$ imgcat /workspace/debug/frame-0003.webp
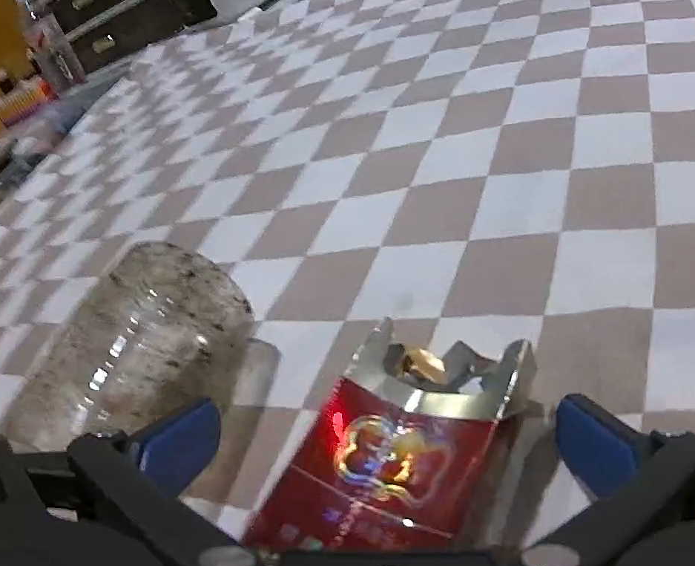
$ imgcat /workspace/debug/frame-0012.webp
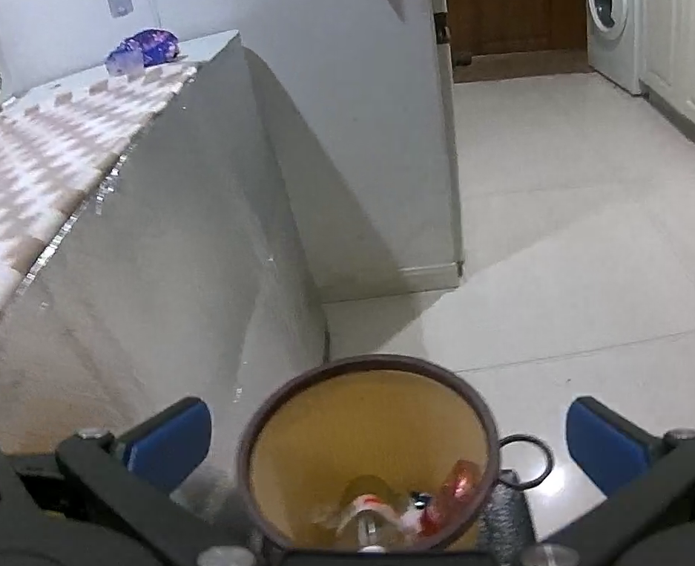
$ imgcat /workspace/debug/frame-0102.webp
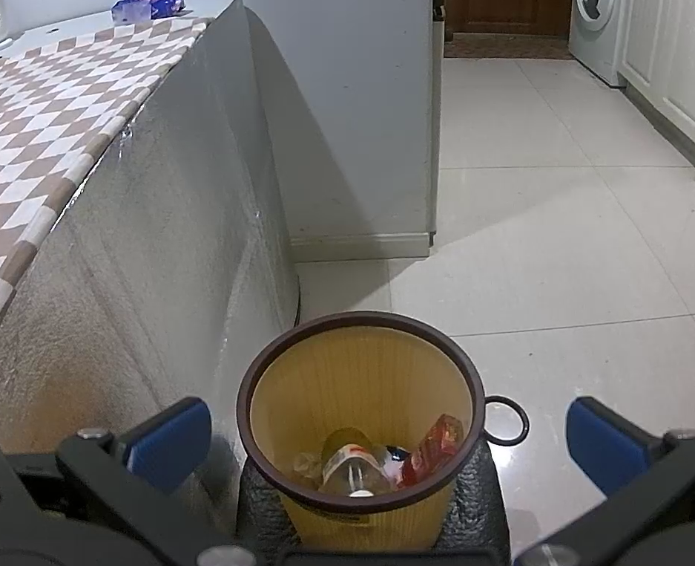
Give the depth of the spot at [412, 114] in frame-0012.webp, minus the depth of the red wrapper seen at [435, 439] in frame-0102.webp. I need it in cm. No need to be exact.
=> 62
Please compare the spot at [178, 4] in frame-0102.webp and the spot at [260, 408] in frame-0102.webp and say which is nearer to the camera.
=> spot at [260, 408] in frame-0102.webp
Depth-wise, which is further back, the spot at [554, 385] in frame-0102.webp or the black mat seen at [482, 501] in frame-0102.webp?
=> spot at [554, 385] in frame-0102.webp
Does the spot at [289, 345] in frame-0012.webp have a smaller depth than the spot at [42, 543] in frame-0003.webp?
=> No.
